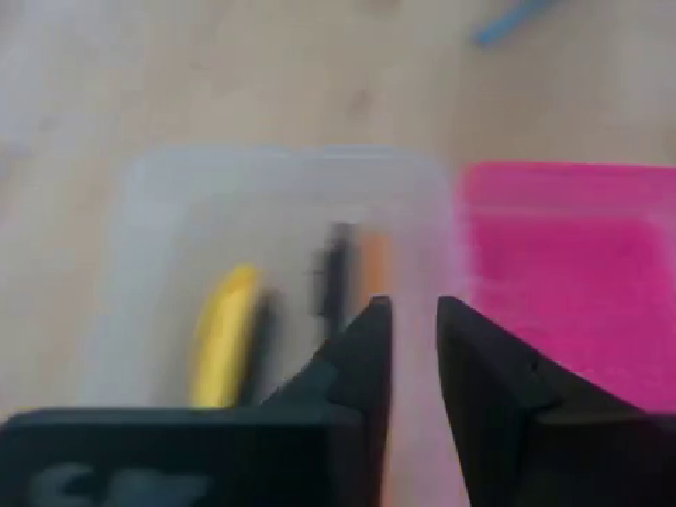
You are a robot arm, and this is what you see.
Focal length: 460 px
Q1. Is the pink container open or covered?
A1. The pink container is open at the top.

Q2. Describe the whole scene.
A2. A blurry view from above shows a clear container and a bright pink one side by side on a light wooden surface. The clear container holds a few long, thin items in yellow, black and orange, and a blue item lies on the surface beyond. Dark gripper fingers reach in from the bottom of the view.

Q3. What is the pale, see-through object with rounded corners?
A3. It is a clear plastic container.

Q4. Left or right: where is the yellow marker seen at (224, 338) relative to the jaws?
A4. left

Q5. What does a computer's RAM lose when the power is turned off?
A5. Its stored data

